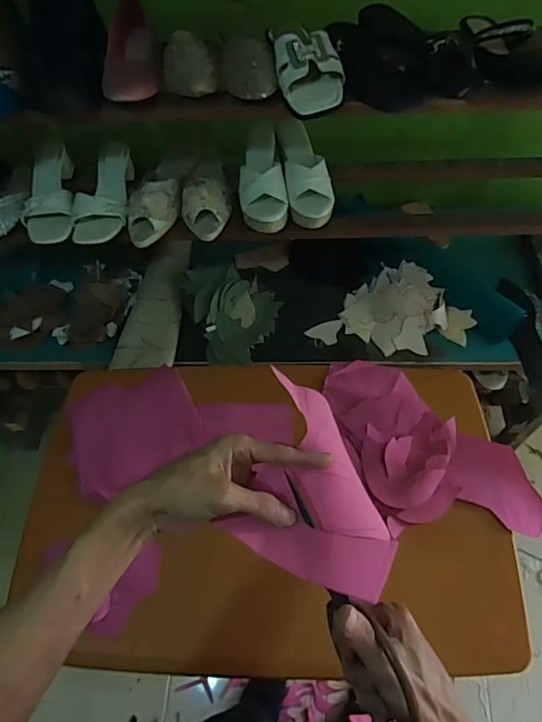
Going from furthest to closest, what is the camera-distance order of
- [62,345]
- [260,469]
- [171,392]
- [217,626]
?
[62,345] > [171,392] > [217,626] > [260,469]

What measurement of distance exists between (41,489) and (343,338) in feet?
2.034

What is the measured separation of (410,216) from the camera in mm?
1210

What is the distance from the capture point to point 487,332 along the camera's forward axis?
1012mm

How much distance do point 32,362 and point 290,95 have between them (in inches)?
29.50

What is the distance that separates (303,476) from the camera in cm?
42.2

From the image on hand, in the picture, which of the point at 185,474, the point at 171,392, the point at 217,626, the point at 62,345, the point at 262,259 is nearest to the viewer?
the point at 185,474

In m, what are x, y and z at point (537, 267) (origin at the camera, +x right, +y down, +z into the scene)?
(0.593, -0.208, 1.086)

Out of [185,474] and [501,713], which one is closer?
[185,474]

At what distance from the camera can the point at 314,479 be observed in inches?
16.65

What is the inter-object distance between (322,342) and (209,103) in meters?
0.499

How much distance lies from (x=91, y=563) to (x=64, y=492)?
0.450 metres

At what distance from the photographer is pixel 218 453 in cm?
40.6

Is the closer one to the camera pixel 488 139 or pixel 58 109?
pixel 58 109

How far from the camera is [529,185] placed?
107.1cm

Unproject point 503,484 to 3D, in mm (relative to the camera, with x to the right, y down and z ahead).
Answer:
(366, 195, 770)

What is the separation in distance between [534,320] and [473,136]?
43.0cm

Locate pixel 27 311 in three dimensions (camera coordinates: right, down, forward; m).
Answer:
(-0.553, -0.113, 1.108)

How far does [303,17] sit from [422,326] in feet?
2.070

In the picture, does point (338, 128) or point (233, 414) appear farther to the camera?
point (338, 128)

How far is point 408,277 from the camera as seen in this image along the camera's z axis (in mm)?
1016

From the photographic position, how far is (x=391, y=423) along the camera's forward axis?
31.74 inches

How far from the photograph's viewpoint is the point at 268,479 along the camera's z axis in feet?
1.409
